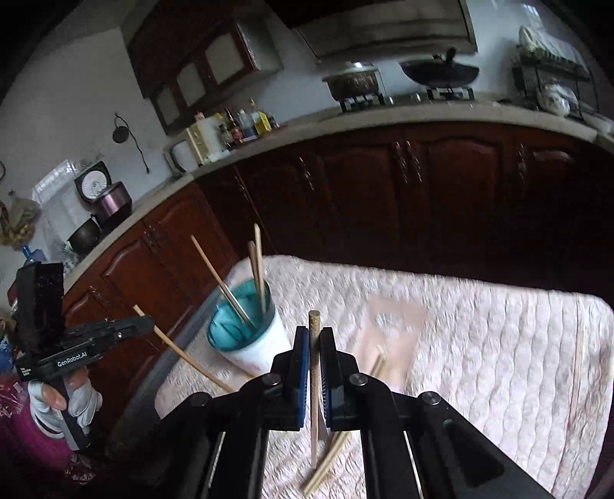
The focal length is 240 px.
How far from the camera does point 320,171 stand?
0.909m

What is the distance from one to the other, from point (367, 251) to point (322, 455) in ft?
3.130

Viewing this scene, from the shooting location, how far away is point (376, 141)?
72.0cm

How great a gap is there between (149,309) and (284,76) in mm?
1634

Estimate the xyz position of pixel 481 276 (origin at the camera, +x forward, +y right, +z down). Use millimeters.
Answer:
(859, 766, 28)

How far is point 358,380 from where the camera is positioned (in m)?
0.082

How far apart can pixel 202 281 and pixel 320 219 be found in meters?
0.880

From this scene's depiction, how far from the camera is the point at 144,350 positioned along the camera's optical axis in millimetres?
1080

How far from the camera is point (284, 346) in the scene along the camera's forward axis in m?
0.367

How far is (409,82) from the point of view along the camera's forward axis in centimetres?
86.4

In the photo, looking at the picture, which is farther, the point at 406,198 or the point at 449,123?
the point at 406,198

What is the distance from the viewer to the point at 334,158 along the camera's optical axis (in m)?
0.842

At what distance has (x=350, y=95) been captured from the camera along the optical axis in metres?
0.782

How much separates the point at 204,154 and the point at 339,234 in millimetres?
1086

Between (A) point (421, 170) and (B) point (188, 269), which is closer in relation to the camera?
(A) point (421, 170)

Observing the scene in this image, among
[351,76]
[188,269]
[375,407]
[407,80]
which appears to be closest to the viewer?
[375,407]

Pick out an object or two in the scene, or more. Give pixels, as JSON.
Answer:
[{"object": "thin stick", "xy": [578, 346]}]

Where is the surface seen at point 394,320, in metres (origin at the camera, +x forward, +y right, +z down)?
(0.366, 0.137, 0.082)
